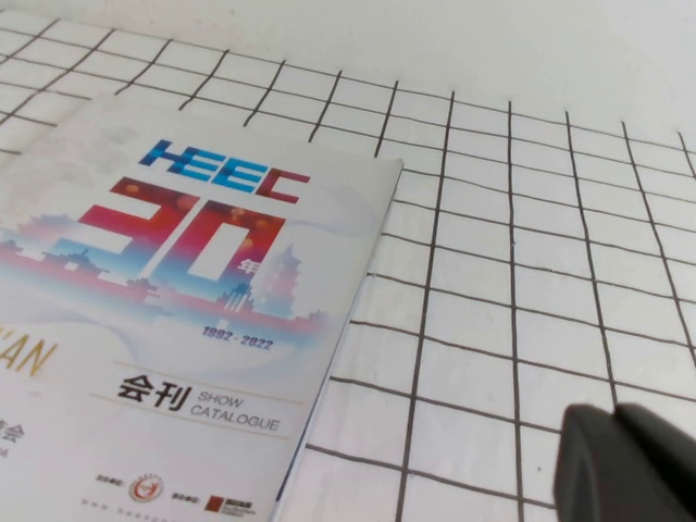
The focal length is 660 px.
camera-to-pixel (442, 310) distance - 347 mm
pixel (659, 324) depth - 367 mm
pixel (228, 218) z-depth - 367 mm
pixel (291, 274) z distance from camera - 339 mm
pixel (372, 275) depth - 357 mm
distance from camera to pixel (605, 351) - 343 mm
